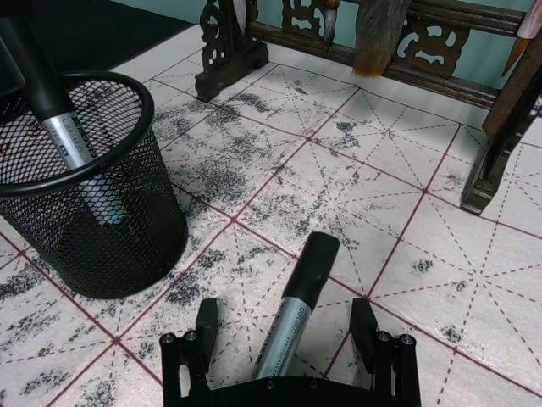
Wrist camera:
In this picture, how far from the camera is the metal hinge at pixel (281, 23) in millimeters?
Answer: I don't see the metal hinge anywhere in the frame.
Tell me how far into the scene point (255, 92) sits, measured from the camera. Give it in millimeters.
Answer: about 332 millimeters
